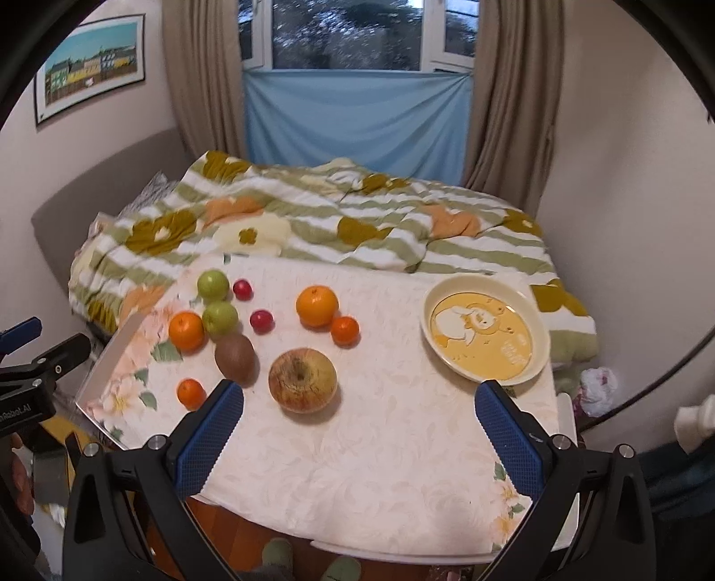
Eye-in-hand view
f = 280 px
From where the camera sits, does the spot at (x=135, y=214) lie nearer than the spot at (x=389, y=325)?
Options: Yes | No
No
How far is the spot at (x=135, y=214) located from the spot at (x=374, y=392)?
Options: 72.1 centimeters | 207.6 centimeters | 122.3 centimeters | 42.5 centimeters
122.3 centimeters
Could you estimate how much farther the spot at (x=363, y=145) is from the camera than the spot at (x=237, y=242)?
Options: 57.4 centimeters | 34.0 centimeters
57.4 centimeters
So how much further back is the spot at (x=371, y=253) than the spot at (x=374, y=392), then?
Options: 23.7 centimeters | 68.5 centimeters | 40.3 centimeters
40.3 centimeters
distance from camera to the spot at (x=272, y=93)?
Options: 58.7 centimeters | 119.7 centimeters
119.7 centimeters
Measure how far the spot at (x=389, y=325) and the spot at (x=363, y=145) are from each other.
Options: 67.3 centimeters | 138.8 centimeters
138.8 centimeters
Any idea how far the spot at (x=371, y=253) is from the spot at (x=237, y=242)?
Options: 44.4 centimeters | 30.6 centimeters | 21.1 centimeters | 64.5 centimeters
44.4 centimeters
